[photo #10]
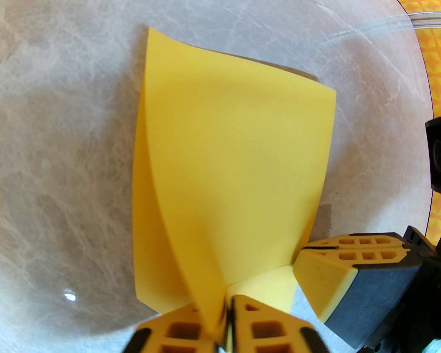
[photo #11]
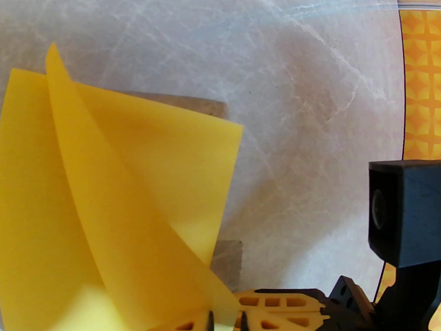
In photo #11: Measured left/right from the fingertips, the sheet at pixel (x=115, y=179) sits 1.0 inches left.
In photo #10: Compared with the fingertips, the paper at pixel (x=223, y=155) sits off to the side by 0.3 inches right.
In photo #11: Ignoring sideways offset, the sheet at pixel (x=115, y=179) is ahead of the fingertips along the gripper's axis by 0.5 inches.
